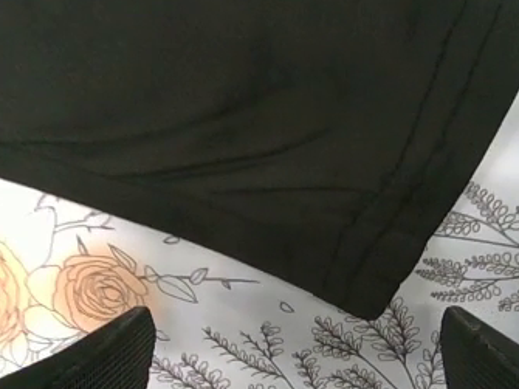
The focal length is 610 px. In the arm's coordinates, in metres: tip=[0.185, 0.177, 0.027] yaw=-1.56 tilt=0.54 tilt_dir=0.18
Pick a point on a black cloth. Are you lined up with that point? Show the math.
Black cloth: at (264, 62)
Going straight down, the gripper lands at: (302, 293)
Error right in the image ~ -0.008 m
Error up in the image ~ 0.060 m
Image right, in the arm's axes = (cos(yaw), sin(yaw)) = (cos(-1.56), sin(-1.56)) = (0.011, -1.000)
Image up, in the arm's axes = (-sin(yaw), cos(yaw)) = (1.000, 0.011)
Move = error right * image right + error up * image up = -0.008 * (0.011, -1.000) + 0.060 * (1.000, 0.011) = (0.060, 0.009) m
Goal = tip + move = (0.185, 0.177) + (0.060, 0.009) = (0.245, 0.186) m
Length of the move = sqrt(0.060**2 + 0.009**2) = 0.061 m
Lined up (within 0.02 m)? 0.061 >= 0.02, so no
